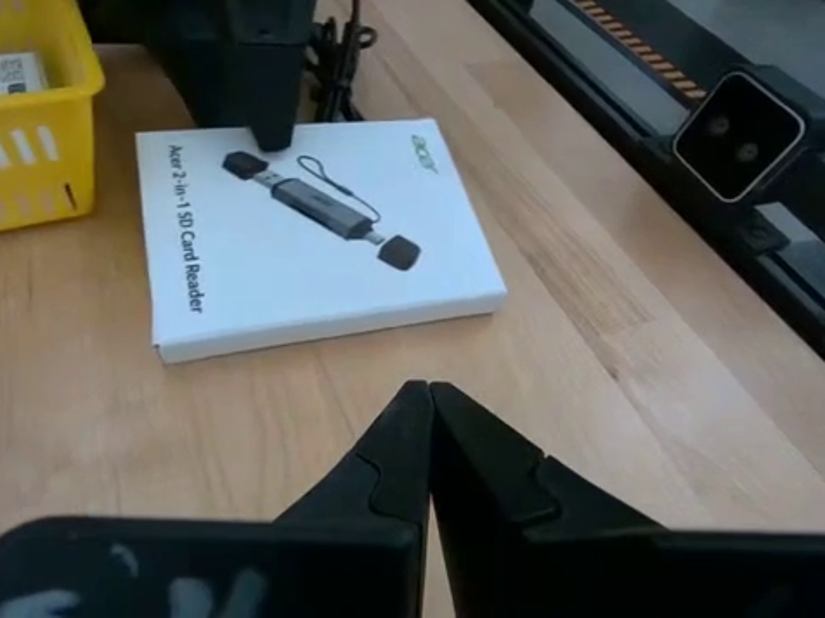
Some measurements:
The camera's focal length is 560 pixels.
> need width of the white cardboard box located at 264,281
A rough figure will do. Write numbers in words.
five inches
